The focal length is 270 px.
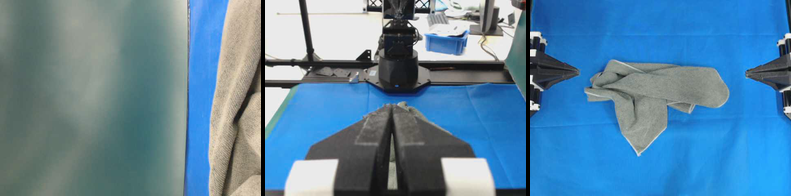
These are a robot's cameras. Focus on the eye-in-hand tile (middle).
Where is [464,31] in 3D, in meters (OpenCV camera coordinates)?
(0.317, -0.314, 1.181)

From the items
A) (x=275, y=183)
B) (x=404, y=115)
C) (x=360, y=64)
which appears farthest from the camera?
(x=360, y=64)

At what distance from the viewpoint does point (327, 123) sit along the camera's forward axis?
63.0 centimetres

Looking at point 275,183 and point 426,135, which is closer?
point 426,135

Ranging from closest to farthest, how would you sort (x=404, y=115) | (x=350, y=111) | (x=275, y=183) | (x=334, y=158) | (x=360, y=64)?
(x=334, y=158)
(x=404, y=115)
(x=275, y=183)
(x=350, y=111)
(x=360, y=64)

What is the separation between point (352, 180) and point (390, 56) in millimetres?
703

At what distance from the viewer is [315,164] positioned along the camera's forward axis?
0.260ft

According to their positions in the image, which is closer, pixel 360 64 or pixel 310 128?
pixel 310 128

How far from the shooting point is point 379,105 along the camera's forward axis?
70.5cm

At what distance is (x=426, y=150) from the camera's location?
8.6cm

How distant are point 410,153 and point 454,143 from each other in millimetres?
17

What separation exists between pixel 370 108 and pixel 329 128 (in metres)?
0.126

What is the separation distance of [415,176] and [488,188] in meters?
0.021

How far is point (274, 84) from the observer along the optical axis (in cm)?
82.6

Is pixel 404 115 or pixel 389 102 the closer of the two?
pixel 404 115

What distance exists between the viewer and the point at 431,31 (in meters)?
1.196

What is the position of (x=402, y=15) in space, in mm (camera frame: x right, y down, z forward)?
(22, -228, 702)

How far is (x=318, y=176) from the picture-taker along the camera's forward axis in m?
0.078

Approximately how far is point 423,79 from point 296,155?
1.445 ft

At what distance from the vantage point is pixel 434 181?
7.7cm

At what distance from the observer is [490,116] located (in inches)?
25.85

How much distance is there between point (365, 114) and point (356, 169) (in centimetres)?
59.2

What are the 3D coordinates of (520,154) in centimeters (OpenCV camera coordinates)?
(25.8, 10.9, 54.2)
